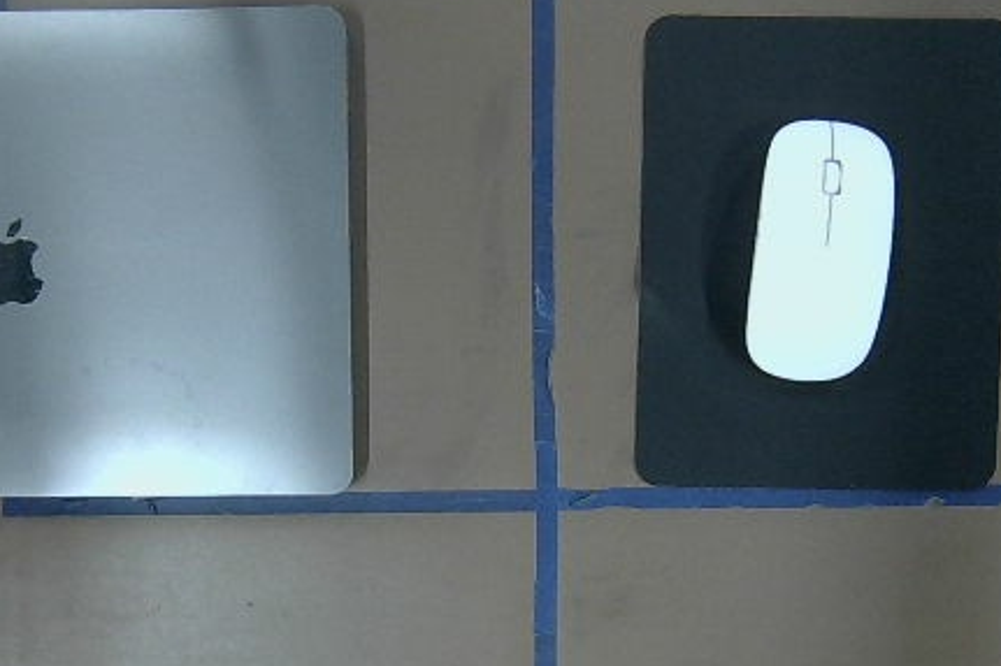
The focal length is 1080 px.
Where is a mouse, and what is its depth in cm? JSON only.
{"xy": [821, 247], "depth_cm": 46.6}
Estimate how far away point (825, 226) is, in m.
0.465
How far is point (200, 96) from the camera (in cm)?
47.8
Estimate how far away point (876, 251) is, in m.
0.468
